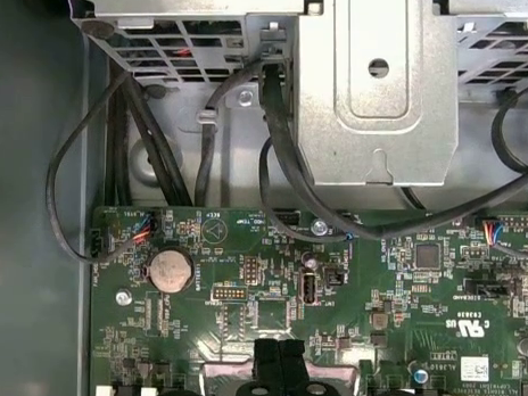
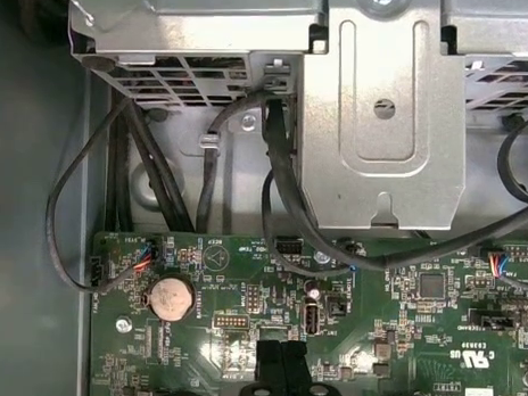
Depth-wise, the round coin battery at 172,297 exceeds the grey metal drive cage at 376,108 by 0.074 m.
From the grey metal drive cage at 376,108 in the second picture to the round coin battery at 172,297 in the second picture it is 0.129 m.
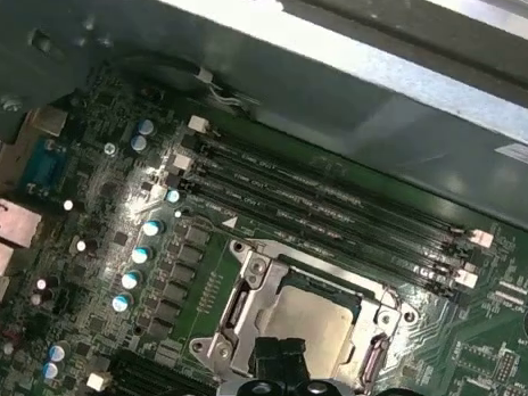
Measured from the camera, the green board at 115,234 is 0.233 m away.
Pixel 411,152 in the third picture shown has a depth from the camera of 0.176 m.
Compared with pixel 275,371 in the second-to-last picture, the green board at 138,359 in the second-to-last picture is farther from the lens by 0.090 m.
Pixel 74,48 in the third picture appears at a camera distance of 0.170 m.
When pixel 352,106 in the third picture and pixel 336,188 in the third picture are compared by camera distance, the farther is pixel 336,188 in the third picture.
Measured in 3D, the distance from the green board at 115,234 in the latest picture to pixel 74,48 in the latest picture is 0.100 m.
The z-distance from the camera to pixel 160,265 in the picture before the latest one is 0.217 m.
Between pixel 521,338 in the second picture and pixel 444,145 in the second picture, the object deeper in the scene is pixel 521,338 in the second picture.
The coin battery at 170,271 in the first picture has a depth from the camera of 0.213 m.
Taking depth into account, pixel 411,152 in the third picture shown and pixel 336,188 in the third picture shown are 0.063 m apart.
